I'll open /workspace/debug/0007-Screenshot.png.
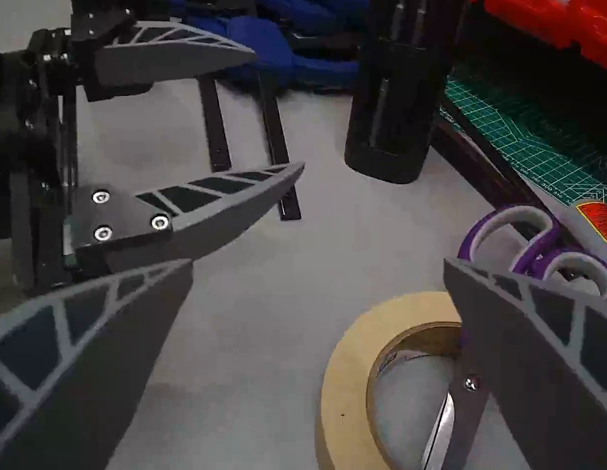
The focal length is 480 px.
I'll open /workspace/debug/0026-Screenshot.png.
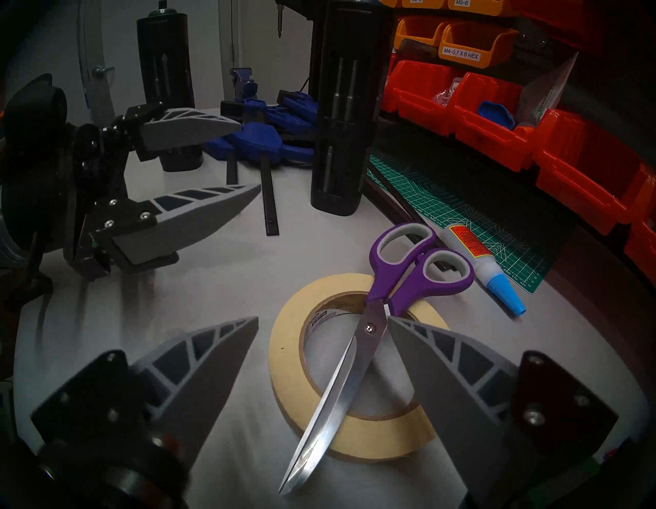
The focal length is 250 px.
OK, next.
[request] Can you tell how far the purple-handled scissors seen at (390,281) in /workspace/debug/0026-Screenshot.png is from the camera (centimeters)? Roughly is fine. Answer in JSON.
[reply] {"result_cm": 17}
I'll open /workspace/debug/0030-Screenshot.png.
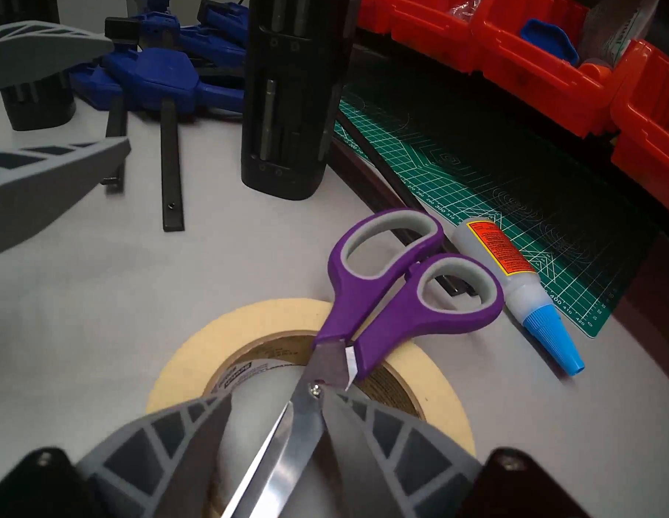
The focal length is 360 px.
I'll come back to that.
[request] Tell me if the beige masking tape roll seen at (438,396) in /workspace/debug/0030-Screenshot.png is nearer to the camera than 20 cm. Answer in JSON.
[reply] {"result": true}
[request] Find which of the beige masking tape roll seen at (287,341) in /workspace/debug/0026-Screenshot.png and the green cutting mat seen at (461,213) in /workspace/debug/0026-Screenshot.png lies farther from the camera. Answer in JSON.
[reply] {"result": "green cutting mat"}
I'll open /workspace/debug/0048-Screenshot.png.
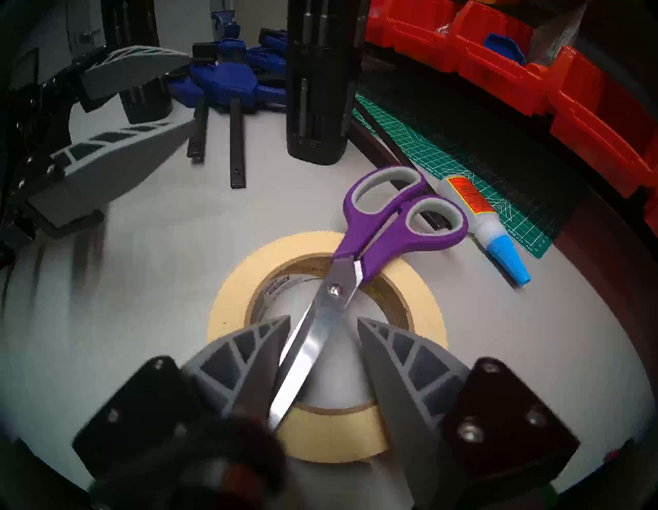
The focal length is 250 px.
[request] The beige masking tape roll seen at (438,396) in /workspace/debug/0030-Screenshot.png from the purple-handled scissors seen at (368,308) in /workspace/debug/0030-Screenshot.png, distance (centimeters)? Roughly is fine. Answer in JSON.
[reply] {"result_cm": 4}
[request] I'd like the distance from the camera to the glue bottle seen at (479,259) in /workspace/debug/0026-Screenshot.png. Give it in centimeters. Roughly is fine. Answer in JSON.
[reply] {"result_cm": 22}
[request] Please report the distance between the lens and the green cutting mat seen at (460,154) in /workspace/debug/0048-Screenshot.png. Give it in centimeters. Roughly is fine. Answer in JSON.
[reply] {"result_cm": 28}
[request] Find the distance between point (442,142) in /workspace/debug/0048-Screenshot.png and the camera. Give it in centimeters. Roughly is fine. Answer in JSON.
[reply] {"result_cm": 30}
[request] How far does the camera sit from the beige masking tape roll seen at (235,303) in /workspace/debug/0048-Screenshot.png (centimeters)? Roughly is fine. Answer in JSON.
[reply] {"result_cm": 12}
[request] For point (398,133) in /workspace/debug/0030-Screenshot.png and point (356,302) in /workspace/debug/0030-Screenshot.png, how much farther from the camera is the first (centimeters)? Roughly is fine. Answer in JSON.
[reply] {"result_cm": 22}
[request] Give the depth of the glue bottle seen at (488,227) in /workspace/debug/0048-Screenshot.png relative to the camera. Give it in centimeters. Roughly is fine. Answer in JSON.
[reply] {"result_cm": 18}
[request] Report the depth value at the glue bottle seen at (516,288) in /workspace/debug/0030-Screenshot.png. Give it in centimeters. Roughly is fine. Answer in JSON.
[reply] {"result_cm": 20}
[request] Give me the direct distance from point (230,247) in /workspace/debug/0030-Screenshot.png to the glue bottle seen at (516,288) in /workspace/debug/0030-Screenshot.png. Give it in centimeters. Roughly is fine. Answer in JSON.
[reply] {"result_cm": 16}
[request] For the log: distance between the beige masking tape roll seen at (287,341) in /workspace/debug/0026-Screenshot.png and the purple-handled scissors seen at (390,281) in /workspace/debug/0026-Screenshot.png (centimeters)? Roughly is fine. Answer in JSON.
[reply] {"result_cm": 8}
